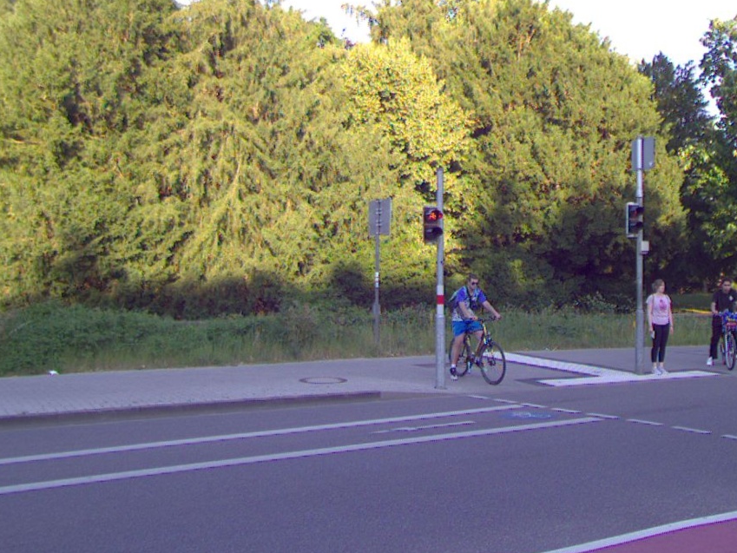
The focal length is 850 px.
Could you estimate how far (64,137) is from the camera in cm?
3482

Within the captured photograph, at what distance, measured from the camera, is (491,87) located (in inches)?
1563

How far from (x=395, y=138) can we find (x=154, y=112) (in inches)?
482

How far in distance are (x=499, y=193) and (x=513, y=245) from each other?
106 inches

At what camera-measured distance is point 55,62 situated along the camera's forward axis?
3227cm

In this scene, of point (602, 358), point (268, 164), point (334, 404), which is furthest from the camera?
point (268, 164)

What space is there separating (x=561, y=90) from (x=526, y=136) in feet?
8.52

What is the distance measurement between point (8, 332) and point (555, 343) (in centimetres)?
1214

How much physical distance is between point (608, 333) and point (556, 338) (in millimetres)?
2051

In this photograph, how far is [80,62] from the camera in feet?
108

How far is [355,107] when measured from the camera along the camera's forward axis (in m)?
38.7

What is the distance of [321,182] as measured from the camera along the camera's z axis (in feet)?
111

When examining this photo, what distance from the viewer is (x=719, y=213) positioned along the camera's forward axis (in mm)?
48993

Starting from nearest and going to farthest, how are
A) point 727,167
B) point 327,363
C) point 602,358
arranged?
point 327,363
point 602,358
point 727,167

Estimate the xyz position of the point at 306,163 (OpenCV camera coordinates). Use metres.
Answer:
(-2.45, -4.35, 34.14)

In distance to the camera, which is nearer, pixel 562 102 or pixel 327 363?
pixel 327 363

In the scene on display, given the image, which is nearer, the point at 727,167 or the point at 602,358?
the point at 602,358

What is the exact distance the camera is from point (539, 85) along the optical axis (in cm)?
4096

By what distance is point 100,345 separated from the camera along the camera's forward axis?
637 inches

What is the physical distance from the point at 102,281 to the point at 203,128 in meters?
8.32

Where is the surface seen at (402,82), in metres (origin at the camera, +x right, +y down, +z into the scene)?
(1.58, -8.59, 39.00)

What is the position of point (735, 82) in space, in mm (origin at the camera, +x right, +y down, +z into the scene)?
(20175, -10215, 46027)

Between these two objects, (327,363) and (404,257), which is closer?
(327,363)
